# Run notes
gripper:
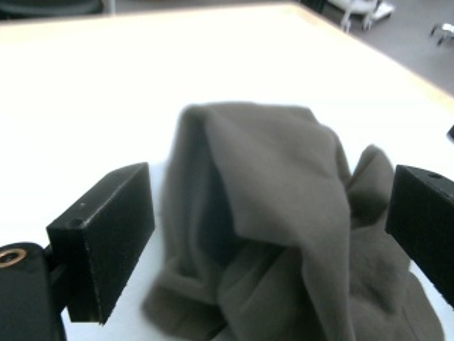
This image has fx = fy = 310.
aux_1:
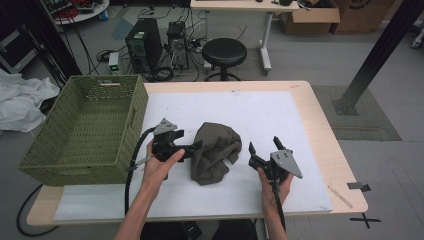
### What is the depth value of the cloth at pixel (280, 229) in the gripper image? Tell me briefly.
Depth: 10.5 centimetres.

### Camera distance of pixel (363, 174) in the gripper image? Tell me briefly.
18.7 centimetres from the camera.

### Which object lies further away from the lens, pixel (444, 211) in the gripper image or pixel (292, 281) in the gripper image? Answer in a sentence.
Pixel (292, 281) in the gripper image lies farther out.

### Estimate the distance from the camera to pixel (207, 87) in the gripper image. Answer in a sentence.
It's about 32.1 centimetres away.

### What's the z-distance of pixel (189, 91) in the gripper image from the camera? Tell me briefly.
Roughly 30.9 centimetres.

